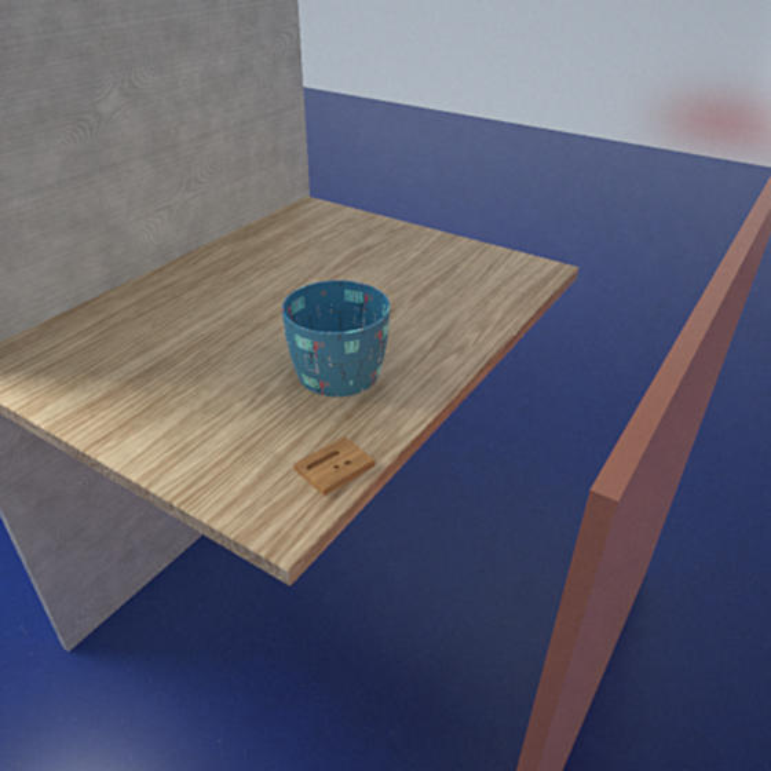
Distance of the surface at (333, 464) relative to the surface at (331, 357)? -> ~174mm
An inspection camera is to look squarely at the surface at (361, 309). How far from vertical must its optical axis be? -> ~85 degrees
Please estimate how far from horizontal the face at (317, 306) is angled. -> ~86 degrees
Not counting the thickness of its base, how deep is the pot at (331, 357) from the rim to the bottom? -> ~126mm
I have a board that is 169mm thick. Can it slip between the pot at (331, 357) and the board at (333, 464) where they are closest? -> no
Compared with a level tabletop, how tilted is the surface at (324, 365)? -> ~83 degrees
